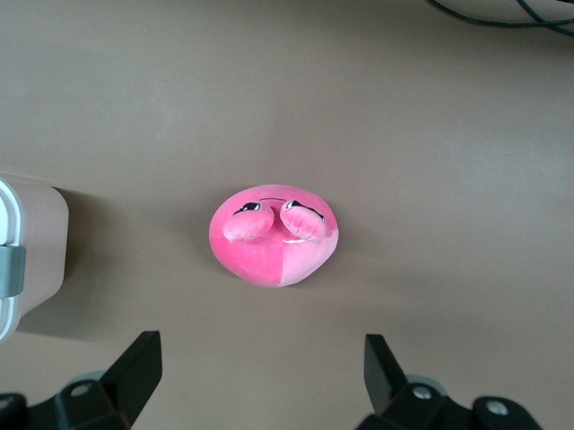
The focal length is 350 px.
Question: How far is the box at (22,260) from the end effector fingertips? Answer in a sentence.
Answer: The Euclidean distance from the gripper fingertips to the box is 42.5 cm.

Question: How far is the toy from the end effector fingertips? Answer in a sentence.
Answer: The Euclidean distance from the gripper fingertips to the toy is 25.3 cm.

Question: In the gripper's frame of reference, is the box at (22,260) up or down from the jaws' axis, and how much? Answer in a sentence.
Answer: For the arm to point straight at the box at (22,260), its up/down shift in the gripper frame is 2.7 cm down.

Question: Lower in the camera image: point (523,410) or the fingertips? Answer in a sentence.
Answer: In the camera image, point (523,410) appears lower than the fingertips.

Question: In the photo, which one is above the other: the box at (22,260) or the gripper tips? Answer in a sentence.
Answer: The box at (22,260) appears above the gripper tips in the photo.

